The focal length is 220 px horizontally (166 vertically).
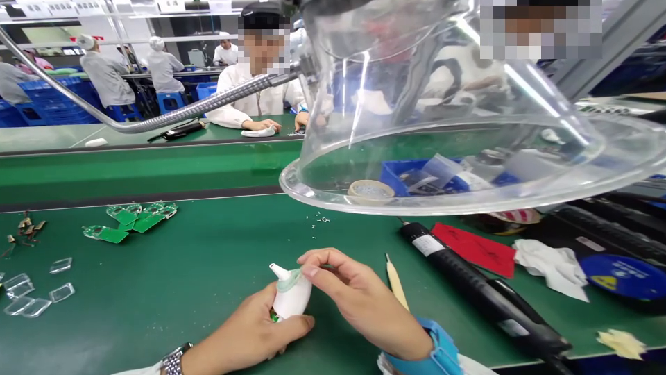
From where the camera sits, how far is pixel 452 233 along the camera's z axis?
17.82 inches

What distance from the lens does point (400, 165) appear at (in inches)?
20.35

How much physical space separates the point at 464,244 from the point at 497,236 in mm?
79

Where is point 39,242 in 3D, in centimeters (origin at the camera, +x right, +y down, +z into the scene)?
(-48.4, 12.9, 22.5)

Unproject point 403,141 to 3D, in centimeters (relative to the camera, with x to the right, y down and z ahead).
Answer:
(24.8, -23.6, 98.1)

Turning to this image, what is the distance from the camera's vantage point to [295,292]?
0.218 meters

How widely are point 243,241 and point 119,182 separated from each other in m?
0.406

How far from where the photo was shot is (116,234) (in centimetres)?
26.9

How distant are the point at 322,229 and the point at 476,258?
22.0cm

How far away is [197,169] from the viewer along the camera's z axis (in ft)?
1.698

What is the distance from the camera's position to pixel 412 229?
0.411 metres

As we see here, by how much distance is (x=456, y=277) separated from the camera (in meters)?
0.353

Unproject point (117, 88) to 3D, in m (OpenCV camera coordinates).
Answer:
(-2.782, -1.798, 2.121)

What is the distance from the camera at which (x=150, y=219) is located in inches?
12.19

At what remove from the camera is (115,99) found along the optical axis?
211.2 centimetres
